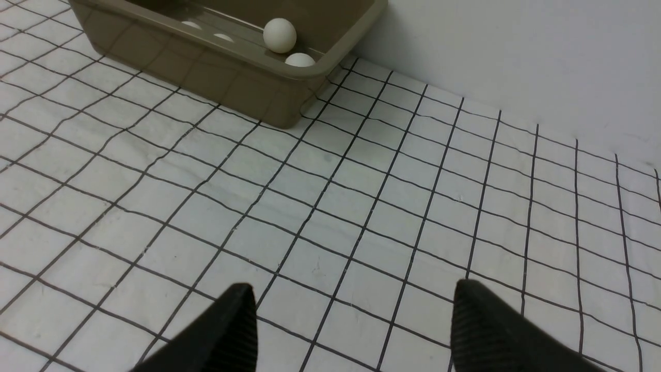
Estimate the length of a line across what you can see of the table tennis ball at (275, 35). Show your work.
Real size ≈ 4.0 cm
Edges: (263, 35), (296, 35)
Size in the image = 296 − 263 = 33 px
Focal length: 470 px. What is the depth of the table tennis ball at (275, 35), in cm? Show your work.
Depth = focal length × real size ÷ size in the image = 470 × 4.0 ÷ 33 = 57.0 cm
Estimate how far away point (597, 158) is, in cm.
55.2
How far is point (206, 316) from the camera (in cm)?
9.6
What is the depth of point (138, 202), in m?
0.383
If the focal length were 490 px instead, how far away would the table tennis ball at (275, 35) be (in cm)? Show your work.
Depth = focal length × real size ÷ size in the image = 490 × 4.0 ÷ 33 = 59.4 cm
